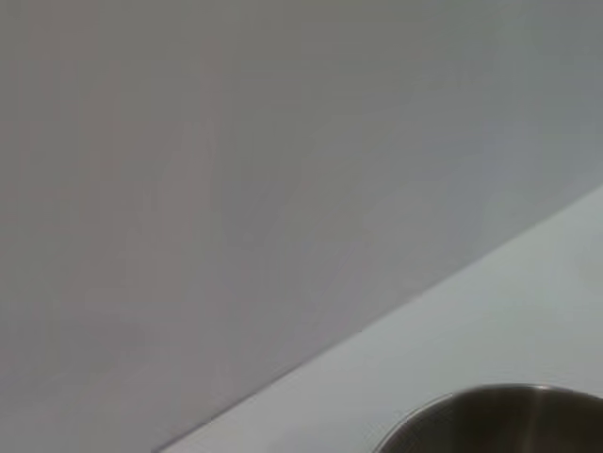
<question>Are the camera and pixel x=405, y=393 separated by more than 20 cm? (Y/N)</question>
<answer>Y</answer>
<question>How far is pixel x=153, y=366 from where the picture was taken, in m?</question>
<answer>approx. 0.408 m</answer>
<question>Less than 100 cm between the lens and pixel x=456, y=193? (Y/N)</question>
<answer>Y</answer>
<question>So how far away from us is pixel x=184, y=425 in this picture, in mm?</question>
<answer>approx. 465 mm</answer>
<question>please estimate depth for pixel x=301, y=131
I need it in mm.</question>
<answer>approx. 378 mm</answer>
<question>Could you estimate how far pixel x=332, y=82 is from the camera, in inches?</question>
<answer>approx. 14.7 in</answer>
